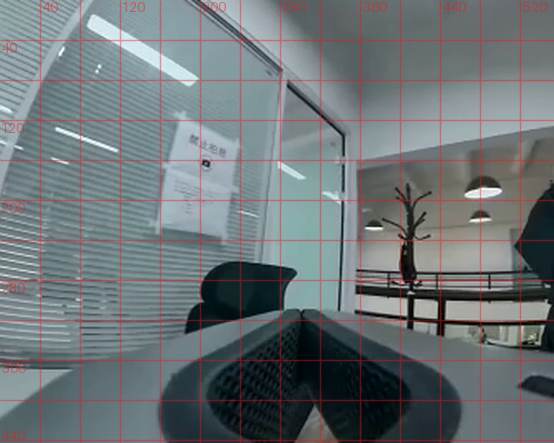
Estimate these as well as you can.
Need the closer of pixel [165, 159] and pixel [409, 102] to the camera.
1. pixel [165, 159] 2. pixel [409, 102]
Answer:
1.
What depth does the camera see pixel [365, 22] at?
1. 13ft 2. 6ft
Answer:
2.
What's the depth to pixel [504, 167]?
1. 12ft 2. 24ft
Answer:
1.
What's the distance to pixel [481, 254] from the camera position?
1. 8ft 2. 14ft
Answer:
2.
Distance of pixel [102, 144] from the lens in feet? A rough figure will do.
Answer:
2ft.
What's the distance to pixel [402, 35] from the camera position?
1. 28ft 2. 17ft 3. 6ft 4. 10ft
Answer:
3.
